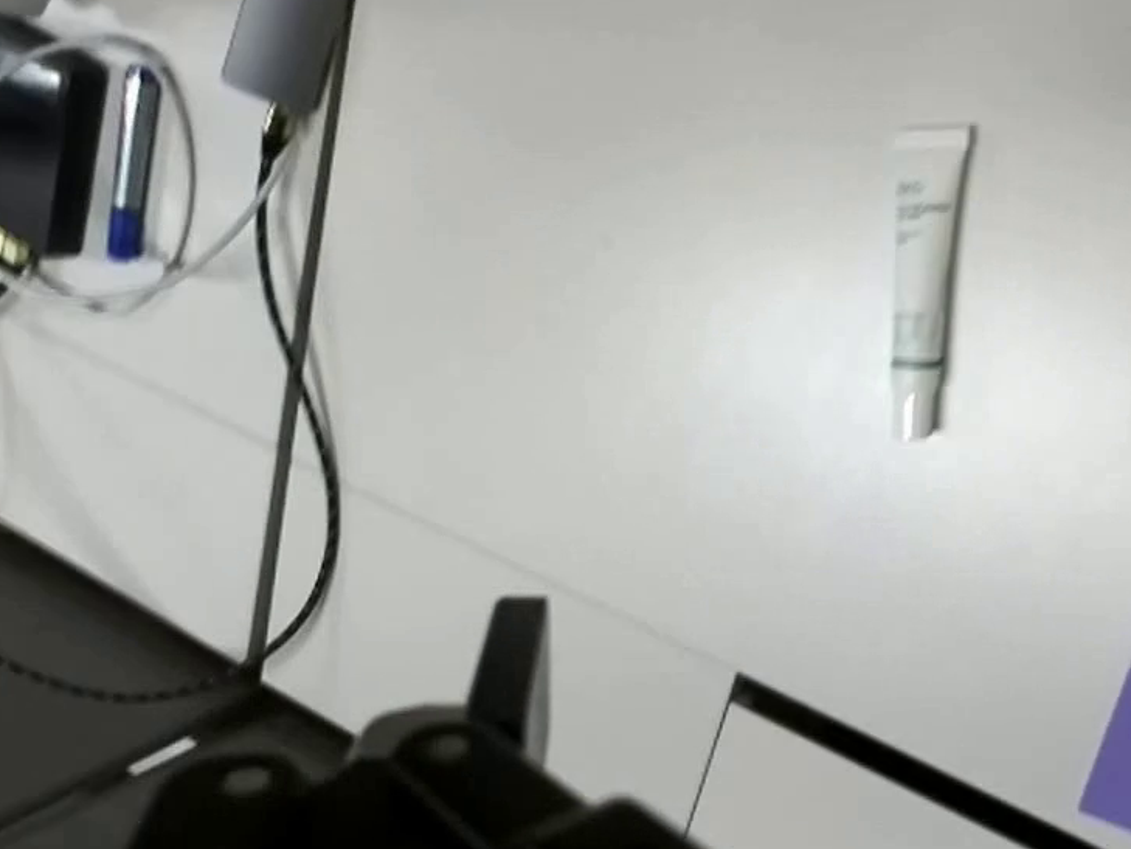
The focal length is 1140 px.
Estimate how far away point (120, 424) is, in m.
0.820
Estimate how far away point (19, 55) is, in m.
0.747
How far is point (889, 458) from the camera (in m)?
0.563
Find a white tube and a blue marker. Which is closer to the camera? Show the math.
White tube: at (934, 151), depth ≈ 51.3 cm
Blue marker: at (141, 86), depth ≈ 72.5 cm
Comparison: 51.3 < 72.5
Closer to the camera: white tube
